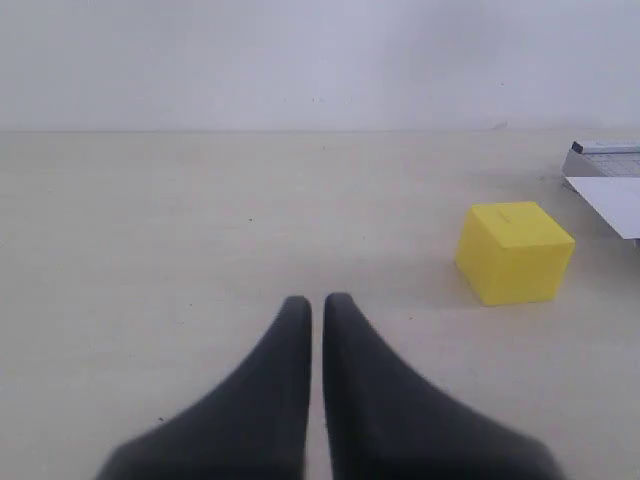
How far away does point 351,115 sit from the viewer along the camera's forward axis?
674mm

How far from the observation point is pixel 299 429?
60mm

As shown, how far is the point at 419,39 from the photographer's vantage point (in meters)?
0.623

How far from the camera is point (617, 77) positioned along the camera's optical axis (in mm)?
688

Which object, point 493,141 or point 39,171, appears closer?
point 39,171

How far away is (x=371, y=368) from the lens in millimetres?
81

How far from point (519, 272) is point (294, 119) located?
1.270 ft

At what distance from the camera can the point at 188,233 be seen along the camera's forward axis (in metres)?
0.460

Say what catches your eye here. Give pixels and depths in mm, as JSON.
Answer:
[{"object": "cube", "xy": [512, 251], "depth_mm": 364}]

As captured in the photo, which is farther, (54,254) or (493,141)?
(493,141)

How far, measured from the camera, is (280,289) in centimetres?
39.8

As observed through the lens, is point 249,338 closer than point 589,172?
Yes

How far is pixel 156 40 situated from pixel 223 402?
598 millimetres

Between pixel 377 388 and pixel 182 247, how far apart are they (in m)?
0.388

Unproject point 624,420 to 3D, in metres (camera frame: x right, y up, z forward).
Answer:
(0.192, -0.127, 0.310)

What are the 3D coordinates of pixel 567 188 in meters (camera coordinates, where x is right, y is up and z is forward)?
(0.286, 0.034, 0.570)

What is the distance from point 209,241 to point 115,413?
0.593 feet

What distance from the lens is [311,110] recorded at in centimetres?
66.3
